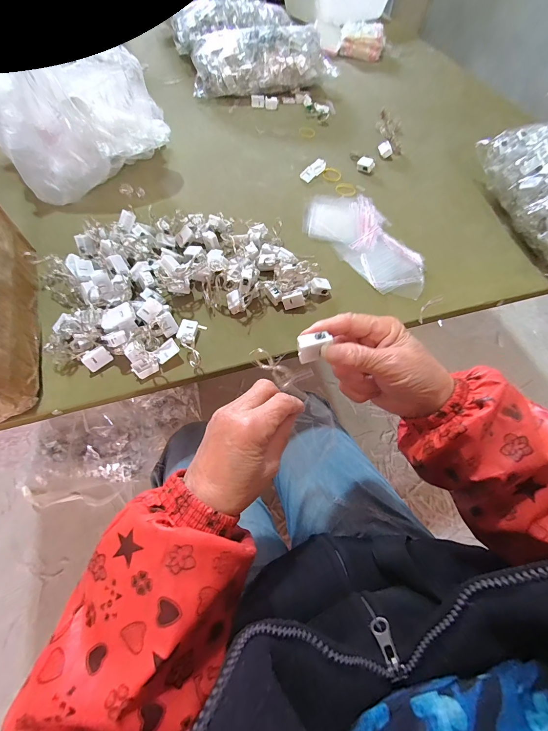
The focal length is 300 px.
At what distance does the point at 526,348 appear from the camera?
3.392ft

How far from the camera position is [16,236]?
39.9 cm

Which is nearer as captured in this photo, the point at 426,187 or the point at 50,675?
the point at 50,675

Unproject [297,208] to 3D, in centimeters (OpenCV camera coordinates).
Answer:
(3.7, -25.3, 48.7)

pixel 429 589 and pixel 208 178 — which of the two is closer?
pixel 429 589

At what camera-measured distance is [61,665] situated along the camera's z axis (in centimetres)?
17.5

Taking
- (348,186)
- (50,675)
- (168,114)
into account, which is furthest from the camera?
(168,114)

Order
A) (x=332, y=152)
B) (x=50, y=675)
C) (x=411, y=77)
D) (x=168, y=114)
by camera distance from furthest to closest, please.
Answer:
(x=411, y=77) → (x=168, y=114) → (x=332, y=152) → (x=50, y=675)

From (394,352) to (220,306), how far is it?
0.238m

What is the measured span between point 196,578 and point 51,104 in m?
0.598

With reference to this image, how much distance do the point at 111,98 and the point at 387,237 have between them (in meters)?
0.485

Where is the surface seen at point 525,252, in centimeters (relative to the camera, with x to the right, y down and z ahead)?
(39.2, -17.5, 46.9)

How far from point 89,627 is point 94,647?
12 mm

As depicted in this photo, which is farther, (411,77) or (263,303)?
(411,77)

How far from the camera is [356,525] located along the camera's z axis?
369 millimetres

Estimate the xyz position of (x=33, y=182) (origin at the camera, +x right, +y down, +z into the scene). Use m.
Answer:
(-0.355, -0.271, 0.446)

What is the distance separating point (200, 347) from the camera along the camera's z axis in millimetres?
366

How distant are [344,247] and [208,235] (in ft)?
0.657

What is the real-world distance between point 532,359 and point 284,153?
1.021 metres

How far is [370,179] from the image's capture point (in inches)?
21.58

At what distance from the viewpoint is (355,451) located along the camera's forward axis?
0.439 m

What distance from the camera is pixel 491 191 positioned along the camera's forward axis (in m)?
0.514

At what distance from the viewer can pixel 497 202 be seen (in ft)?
1.665
